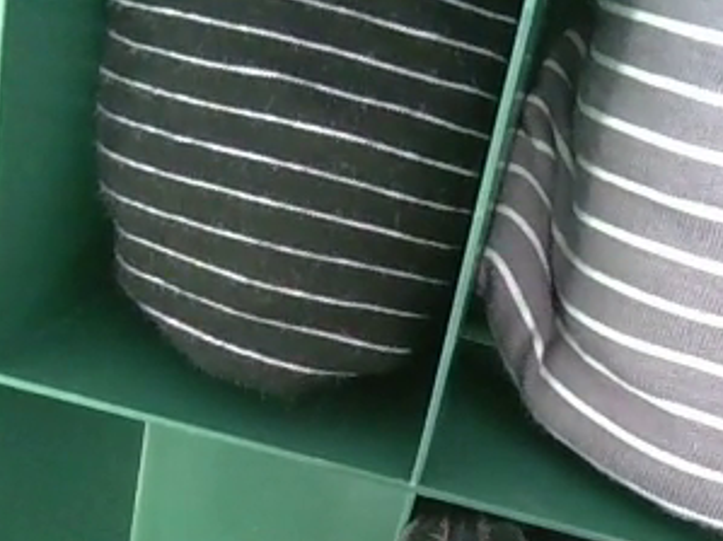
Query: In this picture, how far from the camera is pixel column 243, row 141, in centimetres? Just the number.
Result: 12.1
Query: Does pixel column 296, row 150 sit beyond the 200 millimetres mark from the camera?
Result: no
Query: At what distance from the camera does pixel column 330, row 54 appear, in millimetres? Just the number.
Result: 118
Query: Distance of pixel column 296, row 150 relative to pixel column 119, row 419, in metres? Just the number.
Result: 0.085
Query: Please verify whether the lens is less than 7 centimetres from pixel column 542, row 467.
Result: no
